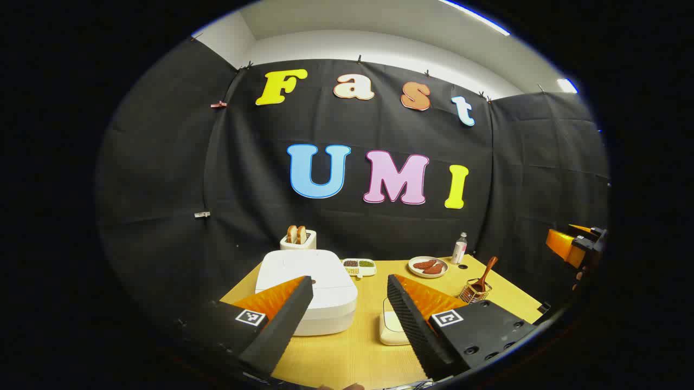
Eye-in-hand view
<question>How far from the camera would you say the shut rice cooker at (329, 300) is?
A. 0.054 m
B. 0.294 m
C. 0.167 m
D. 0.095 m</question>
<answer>B</answer>
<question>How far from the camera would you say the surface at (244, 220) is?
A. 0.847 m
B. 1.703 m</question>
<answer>A</answer>
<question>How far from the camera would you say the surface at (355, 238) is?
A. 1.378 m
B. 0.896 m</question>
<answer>B</answer>
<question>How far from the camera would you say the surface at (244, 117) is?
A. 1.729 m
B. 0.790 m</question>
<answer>B</answer>
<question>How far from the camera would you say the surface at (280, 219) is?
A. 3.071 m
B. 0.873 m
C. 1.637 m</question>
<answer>B</answer>
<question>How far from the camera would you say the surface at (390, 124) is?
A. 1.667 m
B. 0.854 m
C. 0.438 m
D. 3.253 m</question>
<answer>B</answer>
